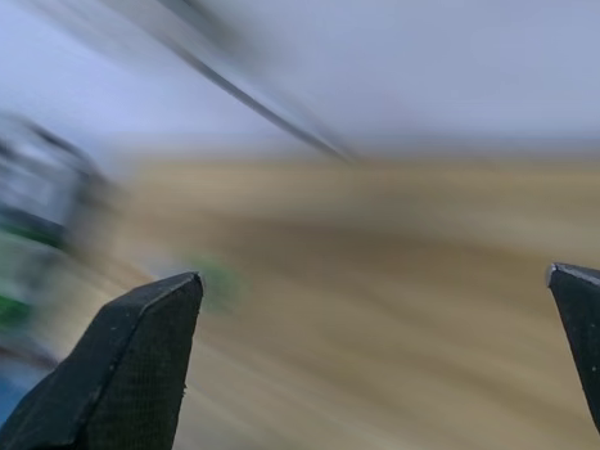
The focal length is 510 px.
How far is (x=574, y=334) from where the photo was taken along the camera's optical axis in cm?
9.0

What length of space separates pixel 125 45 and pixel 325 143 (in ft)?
0.603

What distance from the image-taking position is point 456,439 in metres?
0.290

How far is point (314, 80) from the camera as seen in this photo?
32.0 cm

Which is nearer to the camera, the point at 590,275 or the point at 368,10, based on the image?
the point at 590,275

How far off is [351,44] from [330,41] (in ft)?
0.039

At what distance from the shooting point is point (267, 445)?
1.323 feet

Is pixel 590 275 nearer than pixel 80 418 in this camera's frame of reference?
No

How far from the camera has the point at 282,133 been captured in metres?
0.434

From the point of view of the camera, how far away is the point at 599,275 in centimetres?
8.6

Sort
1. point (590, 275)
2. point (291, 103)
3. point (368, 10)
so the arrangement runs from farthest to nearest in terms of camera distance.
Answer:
1. point (291, 103)
2. point (368, 10)
3. point (590, 275)

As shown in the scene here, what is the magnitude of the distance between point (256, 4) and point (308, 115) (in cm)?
12.5

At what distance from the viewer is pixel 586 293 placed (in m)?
0.085

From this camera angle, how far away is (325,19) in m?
0.253

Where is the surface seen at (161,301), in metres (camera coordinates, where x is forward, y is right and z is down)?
(0.084, -0.023, 0.013)

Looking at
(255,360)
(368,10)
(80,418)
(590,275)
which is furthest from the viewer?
(255,360)

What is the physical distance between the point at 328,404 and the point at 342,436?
2.7cm

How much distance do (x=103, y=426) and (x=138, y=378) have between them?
0.033 feet

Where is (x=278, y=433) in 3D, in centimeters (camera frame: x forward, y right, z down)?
(39.9, -1.7, 16.8)

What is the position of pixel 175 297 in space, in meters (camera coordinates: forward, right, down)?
(0.090, -0.022, 0.013)

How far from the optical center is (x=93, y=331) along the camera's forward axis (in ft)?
0.242

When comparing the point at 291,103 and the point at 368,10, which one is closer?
the point at 368,10

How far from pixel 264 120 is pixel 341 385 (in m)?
0.222
